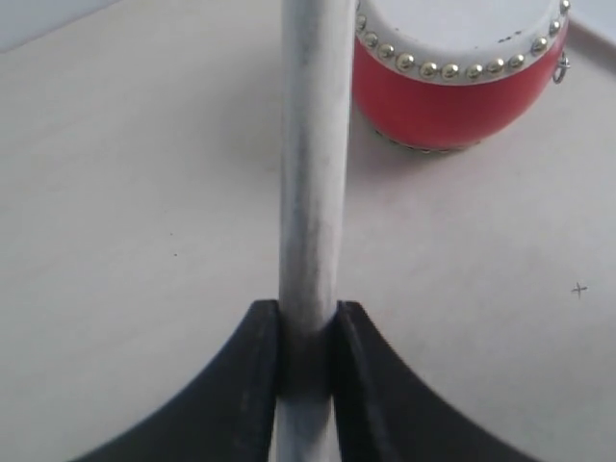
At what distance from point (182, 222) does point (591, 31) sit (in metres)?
0.347

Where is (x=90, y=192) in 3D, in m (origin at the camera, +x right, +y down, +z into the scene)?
(-0.168, -0.013, 0.371)

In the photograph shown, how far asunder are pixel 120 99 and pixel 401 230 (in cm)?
25.3

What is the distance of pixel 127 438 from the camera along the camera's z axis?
0.204 feet

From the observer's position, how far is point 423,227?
336 mm

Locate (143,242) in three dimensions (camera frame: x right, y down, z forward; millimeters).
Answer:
(-121, 24, 353)

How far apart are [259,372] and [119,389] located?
0.921 feet

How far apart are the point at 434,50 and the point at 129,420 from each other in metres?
0.296

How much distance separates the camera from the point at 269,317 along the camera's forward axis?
104 mm

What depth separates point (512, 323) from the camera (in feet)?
1.016

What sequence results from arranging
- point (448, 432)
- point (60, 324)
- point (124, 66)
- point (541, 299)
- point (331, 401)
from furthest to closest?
point (124, 66) > point (60, 324) > point (541, 299) > point (331, 401) > point (448, 432)

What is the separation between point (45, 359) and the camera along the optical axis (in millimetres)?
332

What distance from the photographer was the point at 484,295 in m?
0.317

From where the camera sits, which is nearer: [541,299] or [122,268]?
[541,299]

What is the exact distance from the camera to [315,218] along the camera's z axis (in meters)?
0.096

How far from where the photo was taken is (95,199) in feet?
1.208

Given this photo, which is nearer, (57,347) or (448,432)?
(448,432)

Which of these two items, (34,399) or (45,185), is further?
(45,185)

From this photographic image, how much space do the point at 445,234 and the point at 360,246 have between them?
0.196 feet

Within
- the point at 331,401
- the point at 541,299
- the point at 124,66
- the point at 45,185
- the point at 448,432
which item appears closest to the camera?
the point at 448,432

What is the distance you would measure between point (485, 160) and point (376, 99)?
0.105m

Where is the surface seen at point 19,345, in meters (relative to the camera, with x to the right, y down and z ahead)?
(-0.202, 0.096, 0.337)

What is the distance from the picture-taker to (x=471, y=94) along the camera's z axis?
0.268 meters
